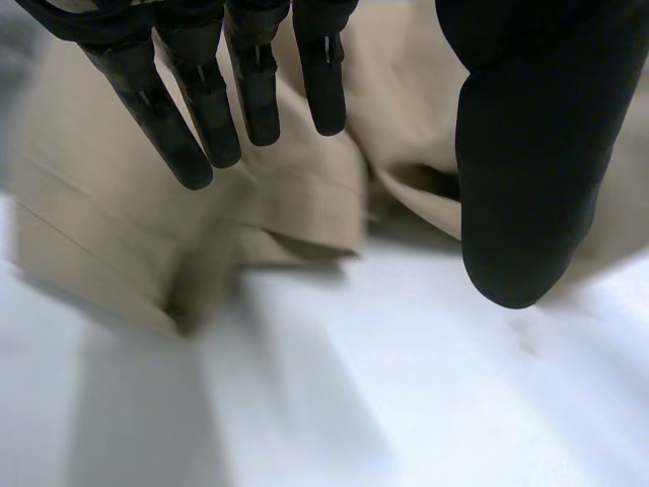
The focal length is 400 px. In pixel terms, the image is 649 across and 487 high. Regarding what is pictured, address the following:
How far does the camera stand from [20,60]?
350mm

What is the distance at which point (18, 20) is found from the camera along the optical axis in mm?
356
